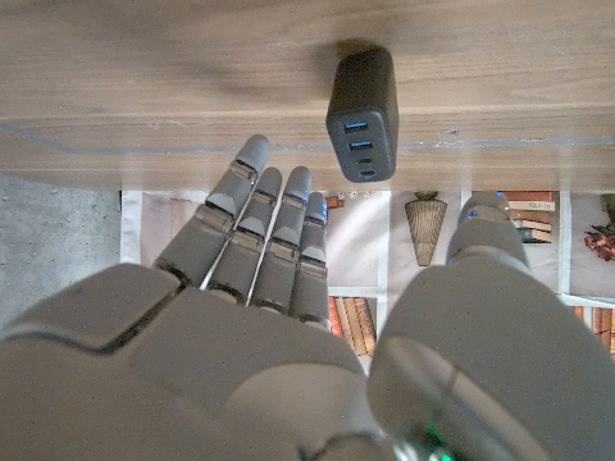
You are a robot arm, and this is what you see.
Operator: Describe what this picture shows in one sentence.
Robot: A grey robot hand reaches toward a black block with several ports that sits on a wooden surface, with a fabric printed with books and a vase below.
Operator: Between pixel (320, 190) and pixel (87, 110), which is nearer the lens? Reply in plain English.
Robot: Weighing pixel (87, 110) against pixel (320, 190) for camera distance, the nearer is pixel (87, 110).
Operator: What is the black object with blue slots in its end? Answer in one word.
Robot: Charger
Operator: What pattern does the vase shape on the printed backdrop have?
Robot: It has ridges or stripes running down its length.
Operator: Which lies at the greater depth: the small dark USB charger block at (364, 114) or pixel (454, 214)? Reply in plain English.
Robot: Comparing pixel (454, 214) and the small dark USB charger block at (364, 114), the more distant object is pixel (454, 214).
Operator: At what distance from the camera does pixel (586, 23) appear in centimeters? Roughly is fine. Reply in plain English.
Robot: The distance from the camera to pixel (586, 23) is 14 cm.
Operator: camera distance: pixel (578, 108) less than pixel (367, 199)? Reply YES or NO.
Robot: YES
